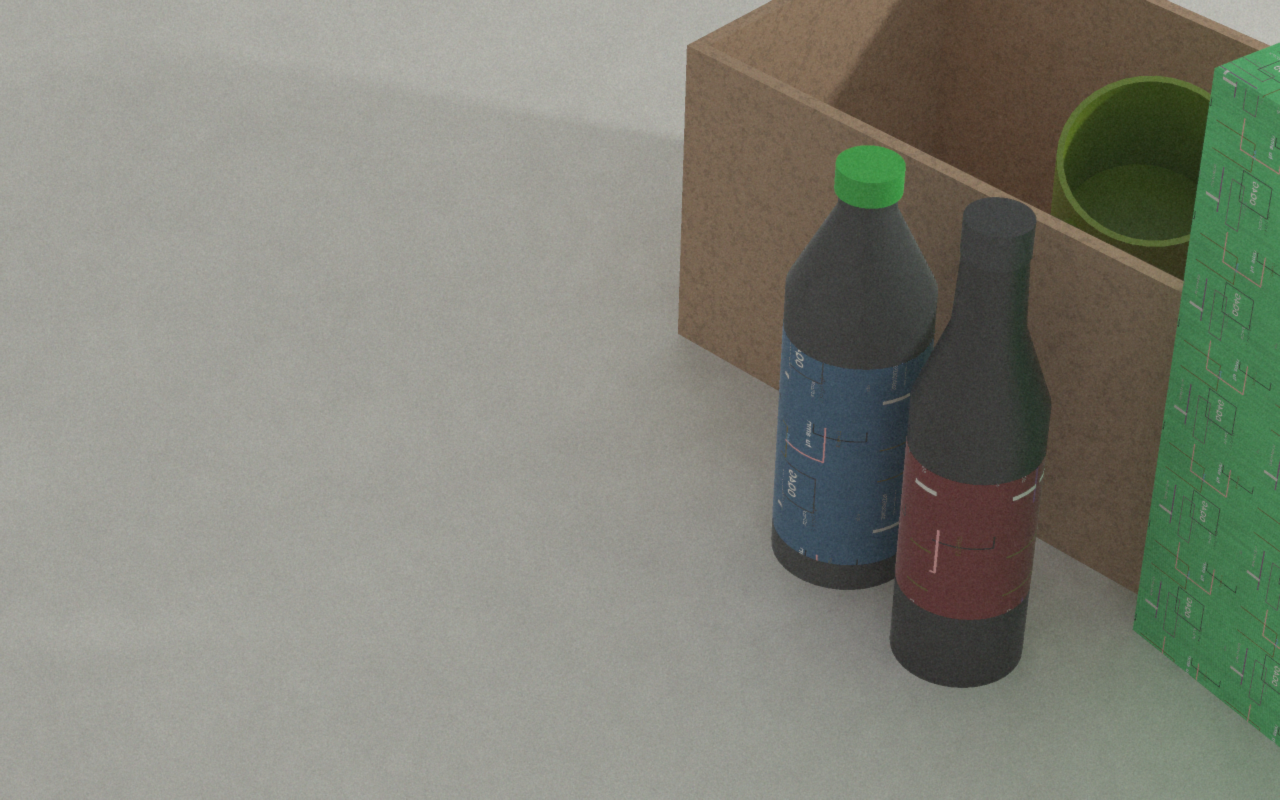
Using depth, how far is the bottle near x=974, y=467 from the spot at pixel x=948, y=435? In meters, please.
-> 0.02 m
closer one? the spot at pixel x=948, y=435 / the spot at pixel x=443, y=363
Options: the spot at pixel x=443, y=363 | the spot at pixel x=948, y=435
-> the spot at pixel x=948, y=435
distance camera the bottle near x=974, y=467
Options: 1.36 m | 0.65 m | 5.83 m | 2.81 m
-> 1.36 m
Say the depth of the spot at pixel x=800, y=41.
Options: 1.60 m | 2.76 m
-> 1.60 m
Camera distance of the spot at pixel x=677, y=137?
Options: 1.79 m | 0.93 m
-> 1.79 m
